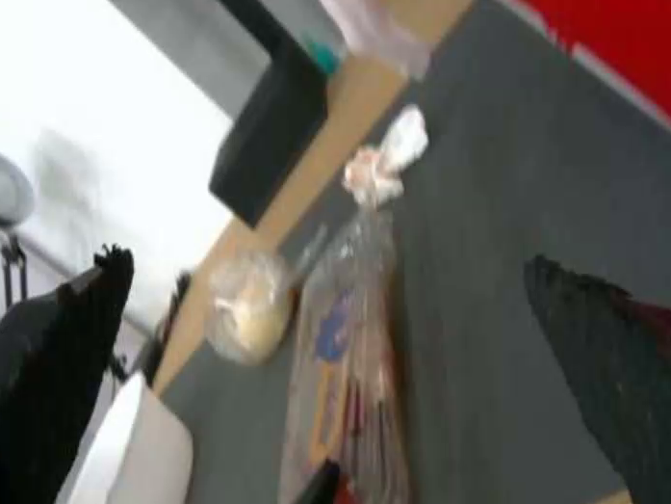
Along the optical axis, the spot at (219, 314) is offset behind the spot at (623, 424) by 420 mm.
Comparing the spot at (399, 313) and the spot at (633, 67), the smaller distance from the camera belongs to the spot at (633, 67).
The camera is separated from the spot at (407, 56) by 197 mm.
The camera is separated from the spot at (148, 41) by 807 mm.
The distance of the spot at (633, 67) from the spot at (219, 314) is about 437 mm.
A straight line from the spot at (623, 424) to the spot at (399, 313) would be 278 mm long.
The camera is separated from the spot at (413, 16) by 622 mm.
